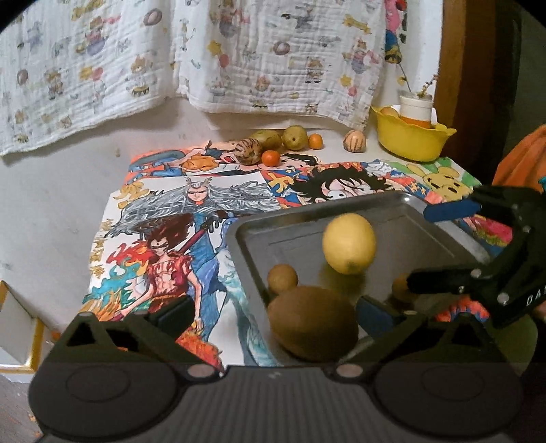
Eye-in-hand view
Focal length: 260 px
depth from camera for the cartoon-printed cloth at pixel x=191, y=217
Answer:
30.4 cm
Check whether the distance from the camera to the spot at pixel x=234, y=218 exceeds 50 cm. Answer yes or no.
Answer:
no
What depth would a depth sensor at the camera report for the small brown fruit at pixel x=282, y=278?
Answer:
21.8 cm
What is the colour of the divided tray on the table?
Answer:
Dark grey
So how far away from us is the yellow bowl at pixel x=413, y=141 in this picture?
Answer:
47.3 cm
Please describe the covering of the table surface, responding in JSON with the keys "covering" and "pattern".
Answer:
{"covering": "tablecloth", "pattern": "colourful cartoon characters"}
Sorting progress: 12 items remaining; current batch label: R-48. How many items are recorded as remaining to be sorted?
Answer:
There are 12 items remaining to be sorted.
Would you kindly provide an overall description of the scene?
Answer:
A table covered with a vividly illustrated cloth holds a divided tray containing several rounded, fruit-like items, with more small items and a bowl towards the back. Black gripper fingers extend from the bottom edge, and another black robotic hand reaches in from the right. A pale printed fabric hangs against the wall behind the table.
